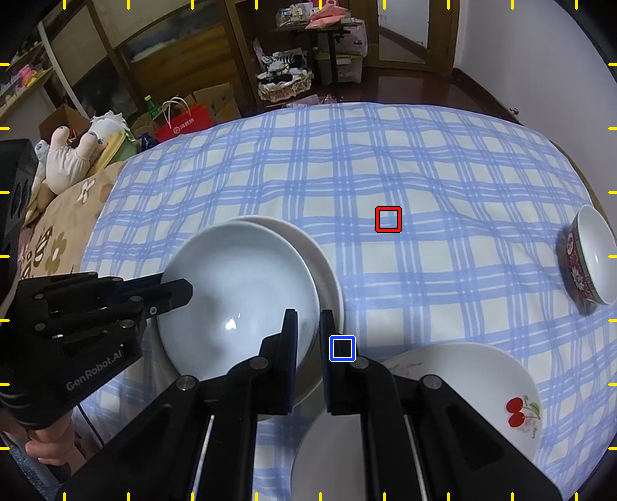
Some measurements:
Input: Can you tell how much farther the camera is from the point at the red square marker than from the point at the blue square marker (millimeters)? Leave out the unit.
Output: 116
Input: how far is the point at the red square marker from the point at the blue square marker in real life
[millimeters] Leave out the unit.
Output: 148
